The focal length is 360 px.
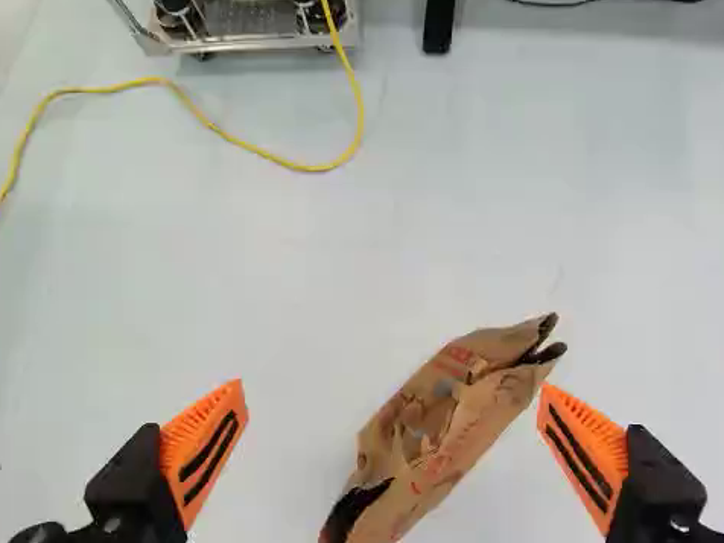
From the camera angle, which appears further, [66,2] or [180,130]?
[66,2]

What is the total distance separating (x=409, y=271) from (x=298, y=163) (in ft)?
1.203

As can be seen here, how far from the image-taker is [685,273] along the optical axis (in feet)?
2.282

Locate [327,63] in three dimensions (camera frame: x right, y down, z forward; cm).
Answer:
(-7.9, -50.7, 97.0)

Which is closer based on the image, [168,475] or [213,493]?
[168,475]

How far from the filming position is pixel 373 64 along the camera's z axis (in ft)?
3.121

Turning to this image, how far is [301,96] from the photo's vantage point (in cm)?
94.9

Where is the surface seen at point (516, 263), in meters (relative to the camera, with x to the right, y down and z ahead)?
(0.327, -0.016, 0.750)

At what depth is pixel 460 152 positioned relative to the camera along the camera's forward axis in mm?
847

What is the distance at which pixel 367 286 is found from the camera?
2.553 ft

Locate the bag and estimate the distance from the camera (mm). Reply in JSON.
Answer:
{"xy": [441, 429], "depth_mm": 394}

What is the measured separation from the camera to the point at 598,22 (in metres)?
0.909

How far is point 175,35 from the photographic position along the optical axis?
937 mm

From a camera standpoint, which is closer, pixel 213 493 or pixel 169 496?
pixel 169 496

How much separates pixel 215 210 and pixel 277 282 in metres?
0.231

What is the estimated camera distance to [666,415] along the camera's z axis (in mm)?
618

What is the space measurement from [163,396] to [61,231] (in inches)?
18.76

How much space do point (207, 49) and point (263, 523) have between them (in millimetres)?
1029
